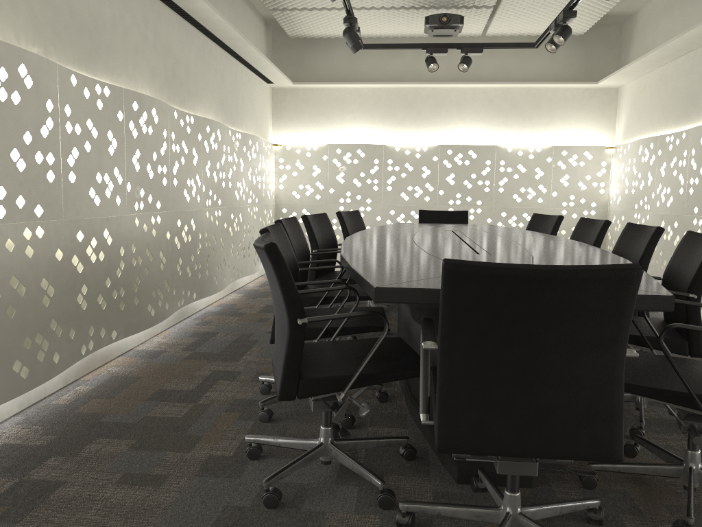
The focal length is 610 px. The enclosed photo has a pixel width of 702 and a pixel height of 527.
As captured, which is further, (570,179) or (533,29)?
(570,179)

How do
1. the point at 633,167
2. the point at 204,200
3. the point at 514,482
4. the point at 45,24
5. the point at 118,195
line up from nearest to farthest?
the point at 514,482 < the point at 45,24 < the point at 118,195 < the point at 204,200 < the point at 633,167

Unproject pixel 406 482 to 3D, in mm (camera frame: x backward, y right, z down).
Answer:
(-1894, 172, 680)

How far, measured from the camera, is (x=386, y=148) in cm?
656

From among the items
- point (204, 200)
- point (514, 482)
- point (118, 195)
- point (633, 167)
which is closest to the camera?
point (514, 482)

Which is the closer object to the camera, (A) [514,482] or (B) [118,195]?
(A) [514,482]

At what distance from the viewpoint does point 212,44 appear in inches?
185

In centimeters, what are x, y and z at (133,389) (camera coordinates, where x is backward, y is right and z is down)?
(-273, -98, 57)

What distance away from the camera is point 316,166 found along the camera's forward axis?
679cm

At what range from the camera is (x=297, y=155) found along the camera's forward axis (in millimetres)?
6664

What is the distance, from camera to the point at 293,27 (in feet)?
19.5

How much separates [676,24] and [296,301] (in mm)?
4854

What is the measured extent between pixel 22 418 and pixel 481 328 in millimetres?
1935

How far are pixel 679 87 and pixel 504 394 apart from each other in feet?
15.2

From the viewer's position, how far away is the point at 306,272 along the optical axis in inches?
133

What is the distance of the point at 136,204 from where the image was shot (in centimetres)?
344

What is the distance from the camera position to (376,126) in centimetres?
668

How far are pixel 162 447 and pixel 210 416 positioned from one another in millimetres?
314

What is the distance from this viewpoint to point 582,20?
5588mm

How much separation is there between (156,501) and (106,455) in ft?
1.30

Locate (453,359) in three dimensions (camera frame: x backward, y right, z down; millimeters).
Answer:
(-1373, 231, 217)

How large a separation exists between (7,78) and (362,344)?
5.25ft
